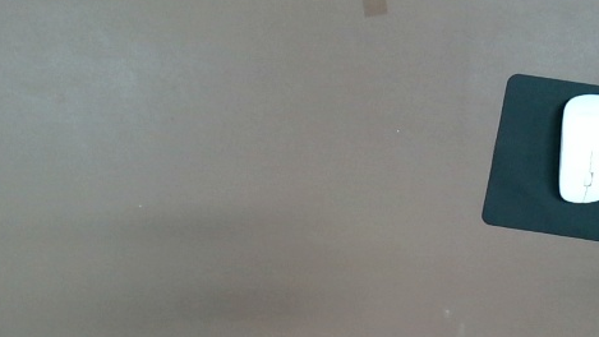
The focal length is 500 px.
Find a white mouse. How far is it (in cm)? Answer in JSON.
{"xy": [590, 127], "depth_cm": 50.0}
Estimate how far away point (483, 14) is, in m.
0.507
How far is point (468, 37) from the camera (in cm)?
51.2
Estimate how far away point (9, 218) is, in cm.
58.3
